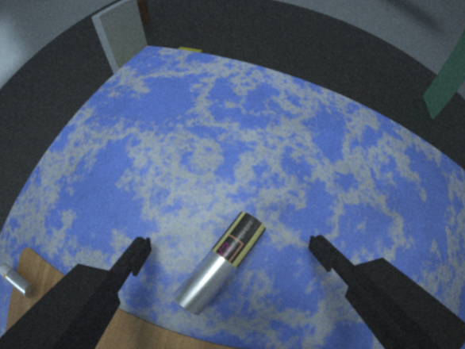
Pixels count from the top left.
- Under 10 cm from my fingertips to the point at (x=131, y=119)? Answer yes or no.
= no
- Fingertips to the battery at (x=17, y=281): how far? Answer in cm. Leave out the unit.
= 18.7
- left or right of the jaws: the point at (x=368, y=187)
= right
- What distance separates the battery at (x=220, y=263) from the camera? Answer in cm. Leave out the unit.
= 10.9
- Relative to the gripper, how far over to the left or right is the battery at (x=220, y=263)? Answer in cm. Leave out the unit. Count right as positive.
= -0.8
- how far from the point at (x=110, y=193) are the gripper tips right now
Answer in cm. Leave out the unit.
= 10.6
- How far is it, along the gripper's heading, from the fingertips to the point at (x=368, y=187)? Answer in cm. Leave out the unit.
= 3.0
